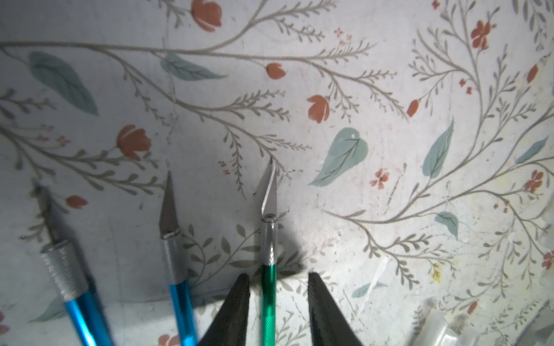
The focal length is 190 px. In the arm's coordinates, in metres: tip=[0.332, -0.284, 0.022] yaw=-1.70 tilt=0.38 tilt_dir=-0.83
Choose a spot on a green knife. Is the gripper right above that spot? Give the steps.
Green knife: pixel (268, 299)
Going straight down, the gripper lands at: (276, 281)
Offset right in the image ≈ -0.004 m
Offset up in the image ≈ -0.009 m
Image right, in the arm's axes = (cos(yaw), sin(yaw)) = (cos(-1.70), sin(-1.70)) = (-0.129, -0.992)
Image up, in the arm's axes = (-sin(yaw), cos(yaw)) = (0.992, -0.129)
Move = offset right × image right + offset up × image up = -0.004 × (-0.129, -0.992) + (-0.009) × (0.992, -0.129) = (-0.008, 0.005) m
New position = tip + move = (0.332, -0.284) + (-0.008, 0.005) = (0.324, -0.279) m
Distance to move = √((-0.008)² + 0.005²) = 0.009 m
Lined up (within 0.02 m)? 0.009 < 0.02, so yes
